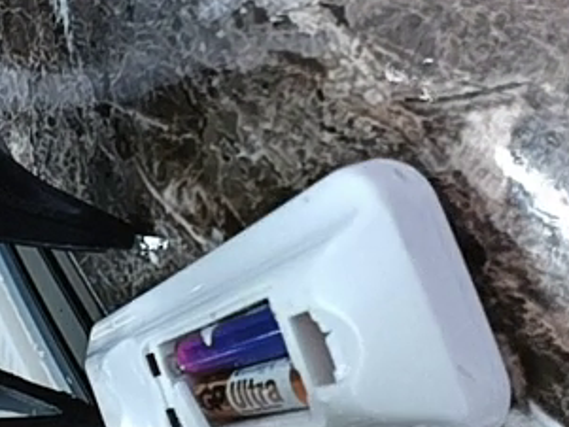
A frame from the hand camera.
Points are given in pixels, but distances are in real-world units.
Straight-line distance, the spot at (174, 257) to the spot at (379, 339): 87 millimeters.
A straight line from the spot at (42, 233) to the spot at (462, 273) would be 111 millimeters long.
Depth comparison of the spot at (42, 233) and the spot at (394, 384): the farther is the spot at (42, 233).
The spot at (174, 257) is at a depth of 169 millimeters.
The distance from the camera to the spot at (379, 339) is 93 millimeters.
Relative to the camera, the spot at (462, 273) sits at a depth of 92 millimeters.
